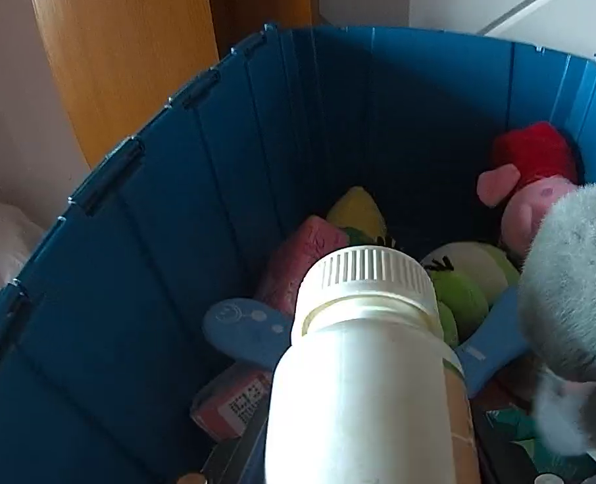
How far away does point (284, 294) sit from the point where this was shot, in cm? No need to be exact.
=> I'd say 30 cm.
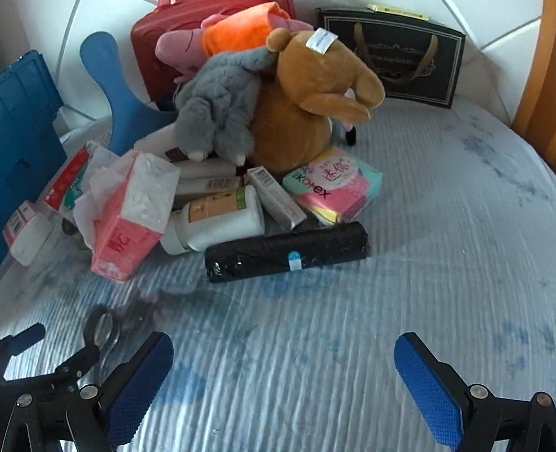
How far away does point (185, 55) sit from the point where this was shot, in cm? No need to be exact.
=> I'd say 30 cm.
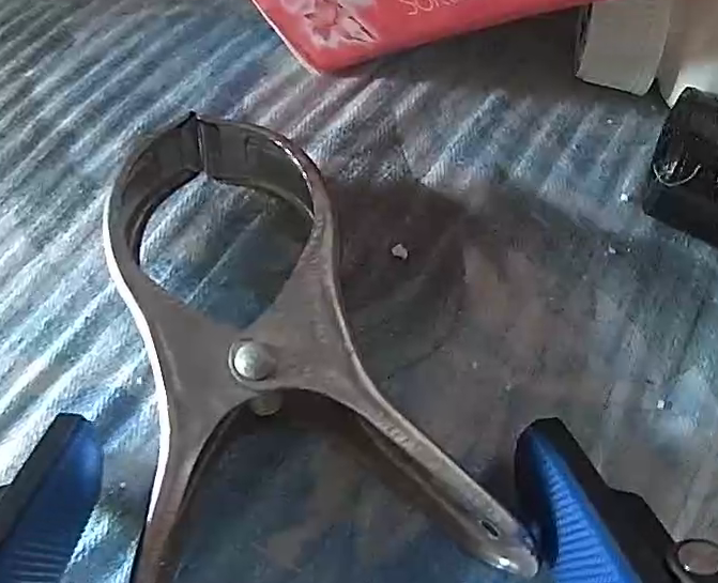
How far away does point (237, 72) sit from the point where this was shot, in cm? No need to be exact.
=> I'd say 17 cm.
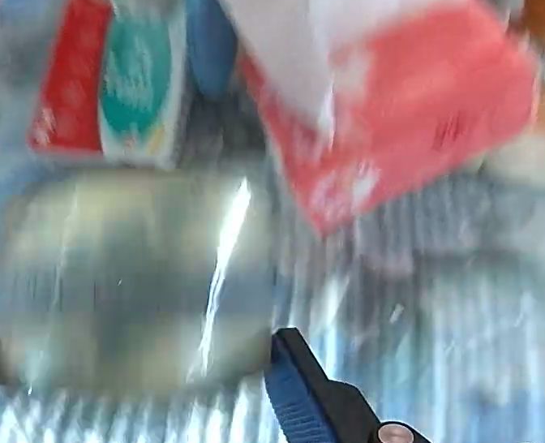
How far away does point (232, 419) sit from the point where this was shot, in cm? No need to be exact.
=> I'd say 18 cm.
